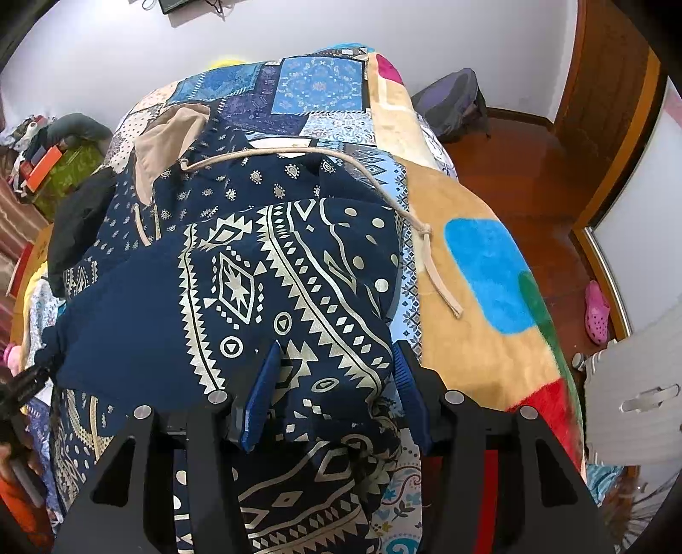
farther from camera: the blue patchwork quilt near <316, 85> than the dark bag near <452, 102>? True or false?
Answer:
False
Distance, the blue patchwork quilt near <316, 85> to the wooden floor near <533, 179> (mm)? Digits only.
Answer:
1171
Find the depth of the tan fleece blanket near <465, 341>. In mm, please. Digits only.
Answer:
143
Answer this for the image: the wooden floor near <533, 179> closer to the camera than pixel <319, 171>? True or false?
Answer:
False
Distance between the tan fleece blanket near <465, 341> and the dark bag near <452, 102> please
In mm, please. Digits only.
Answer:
1300
